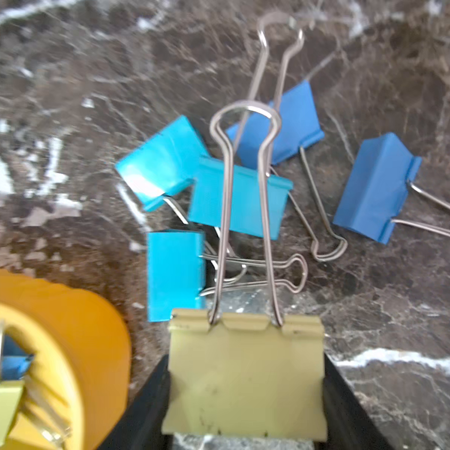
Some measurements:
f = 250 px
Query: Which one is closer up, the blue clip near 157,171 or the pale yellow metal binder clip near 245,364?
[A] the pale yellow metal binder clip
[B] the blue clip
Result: A
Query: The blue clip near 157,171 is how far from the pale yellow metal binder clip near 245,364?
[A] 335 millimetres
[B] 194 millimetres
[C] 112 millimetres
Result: C
